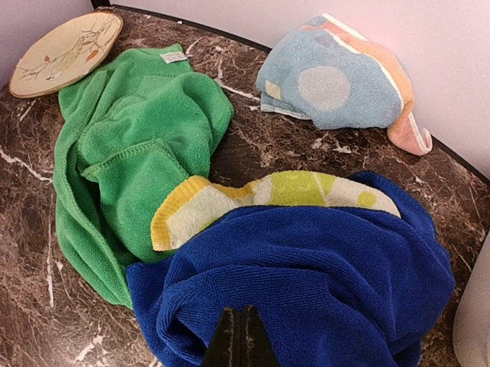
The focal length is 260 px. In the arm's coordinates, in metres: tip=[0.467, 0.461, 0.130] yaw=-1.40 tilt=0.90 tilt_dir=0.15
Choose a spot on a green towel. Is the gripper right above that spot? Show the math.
Green towel: pixel (148, 118)
Going straight down, the gripper lands at: (238, 316)
Offset right in the picture ≈ -0.081 m
Offset up in the picture ≈ 0.161 m
Picture right, in the arm's axes = (cos(yaw), sin(yaw)) = (cos(-1.40), sin(-1.40)) = (0.170, -0.985)
Picture up, in the arm's axes = (-sin(yaw), cos(yaw)) = (0.985, 0.170)
Move = offset right × picture right + offset up × picture up = -0.081 × (0.170, -0.985) + 0.161 × (0.985, 0.170) = (0.145, 0.107) m
New position = tip + move = (0.467, 0.461) + (0.145, 0.107) = (0.612, 0.568) m
Length of the move = √(0.145² + 0.107²) = 0.180 m
Lined up (within 0.02 m)? 0.180 ≥ 0.02, so no
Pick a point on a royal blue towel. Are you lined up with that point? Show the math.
Royal blue towel: pixel (347, 284)
Going straight down, the gripper lands at: (238, 316)
Offset right in the picture ≈ 0.062 m
Offset up in the picture ≈ 0.013 m
Picture right, in the arm's axes = (cos(yaw), sin(yaw)) = (cos(-1.40), sin(-1.40)) = (0.170, -0.985)
Picture up, in the arm's axes = (-sin(yaw), cos(yaw)) = (0.985, 0.170)
Move = offset right × picture right + offset up × picture up = 0.062 × (0.170, -0.985) + 0.013 × (0.985, 0.170) = (0.023, -0.059) m
New position = tip + move = (0.467, 0.461) + (0.023, -0.059) = (0.490, 0.402) m
Length of the move = √(0.023² + (-0.059)²) = 0.063 m
Lined up (within 0.02 m)? 0.063 ≥ 0.02, so no
